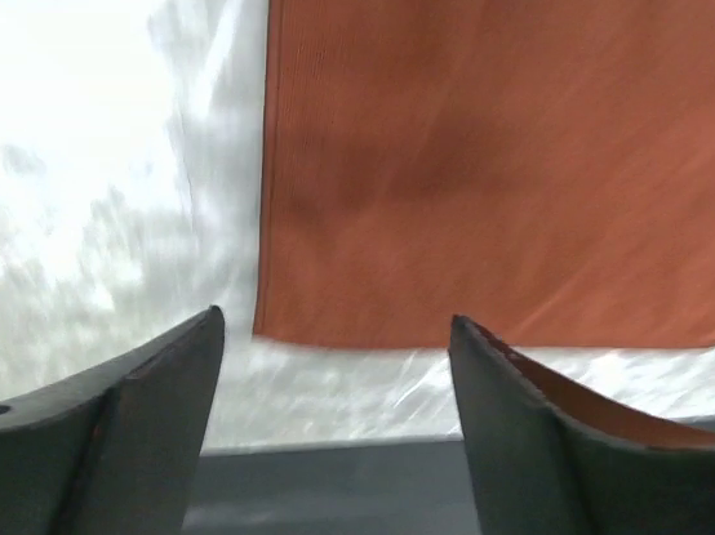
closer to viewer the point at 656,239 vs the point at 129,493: the point at 129,493
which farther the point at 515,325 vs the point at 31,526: the point at 515,325
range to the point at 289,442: 28.5 cm
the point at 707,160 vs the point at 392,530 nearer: the point at 707,160
